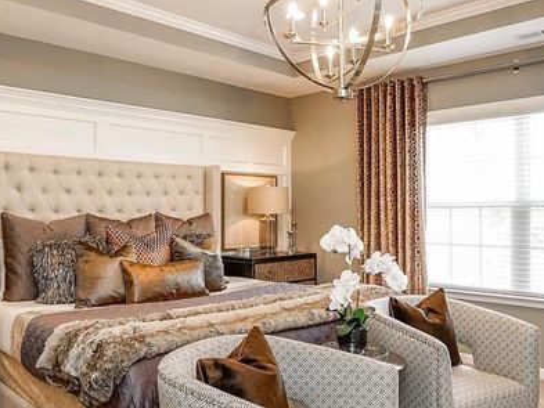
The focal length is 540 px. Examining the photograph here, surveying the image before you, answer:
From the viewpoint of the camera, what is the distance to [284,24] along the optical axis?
14.0 ft

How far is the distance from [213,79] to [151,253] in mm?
2202

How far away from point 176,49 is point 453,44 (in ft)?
6.86

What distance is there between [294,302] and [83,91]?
7.87 feet

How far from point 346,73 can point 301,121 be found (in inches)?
133

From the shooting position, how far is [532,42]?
4124mm

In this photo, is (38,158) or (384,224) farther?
(384,224)

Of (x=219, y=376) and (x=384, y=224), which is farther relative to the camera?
(x=384, y=224)

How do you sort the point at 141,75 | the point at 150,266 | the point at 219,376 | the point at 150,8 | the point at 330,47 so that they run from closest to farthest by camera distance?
the point at 219,376
the point at 330,47
the point at 150,266
the point at 150,8
the point at 141,75

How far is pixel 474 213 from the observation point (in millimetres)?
4607

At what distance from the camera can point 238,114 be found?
533 cm

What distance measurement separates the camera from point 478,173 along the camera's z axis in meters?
4.59

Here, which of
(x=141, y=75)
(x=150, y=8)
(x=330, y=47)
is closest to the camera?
(x=330, y=47)

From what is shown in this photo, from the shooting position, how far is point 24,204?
3.69m

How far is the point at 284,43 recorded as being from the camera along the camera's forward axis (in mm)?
4698

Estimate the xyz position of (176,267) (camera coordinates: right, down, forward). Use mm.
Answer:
(-594, 396, 3294)

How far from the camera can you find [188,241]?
155 inches

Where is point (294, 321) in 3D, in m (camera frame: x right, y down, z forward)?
(0.10, 0.57, 2.57)

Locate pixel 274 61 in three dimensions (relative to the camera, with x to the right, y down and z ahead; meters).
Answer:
(0.02, -1.26, 4.87)

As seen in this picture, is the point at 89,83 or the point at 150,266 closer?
the point at 150,266

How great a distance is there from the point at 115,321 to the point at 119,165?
6.75 feet

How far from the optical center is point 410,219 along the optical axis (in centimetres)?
479

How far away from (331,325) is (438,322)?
544mm
